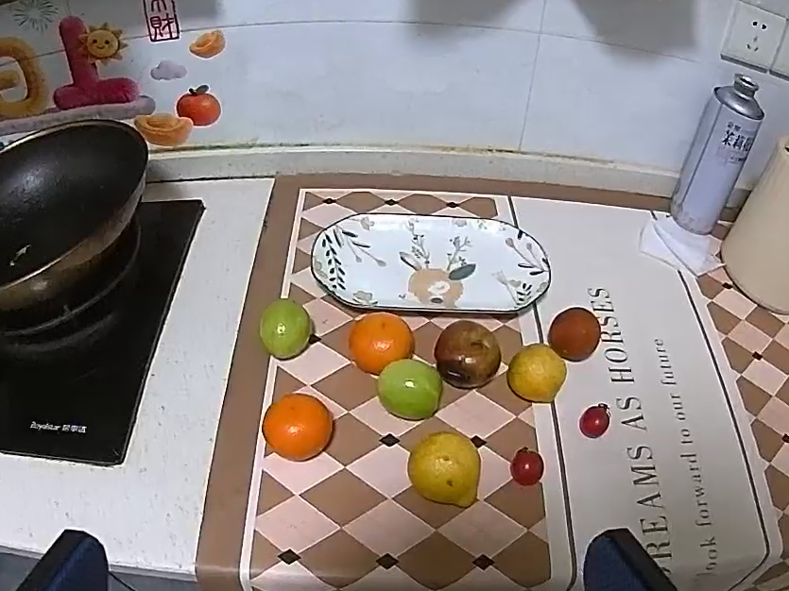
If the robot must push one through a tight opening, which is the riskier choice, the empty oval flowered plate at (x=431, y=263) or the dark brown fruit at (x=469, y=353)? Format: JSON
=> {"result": "the empty oval flowered plate"}
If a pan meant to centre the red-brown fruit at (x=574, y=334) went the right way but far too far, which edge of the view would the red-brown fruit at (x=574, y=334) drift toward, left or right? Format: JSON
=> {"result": "left"}
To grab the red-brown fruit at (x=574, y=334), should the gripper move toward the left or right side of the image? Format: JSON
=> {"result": "right"}
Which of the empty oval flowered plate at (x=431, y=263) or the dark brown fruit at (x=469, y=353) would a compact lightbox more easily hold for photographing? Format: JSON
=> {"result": "the dark brown fruit"}
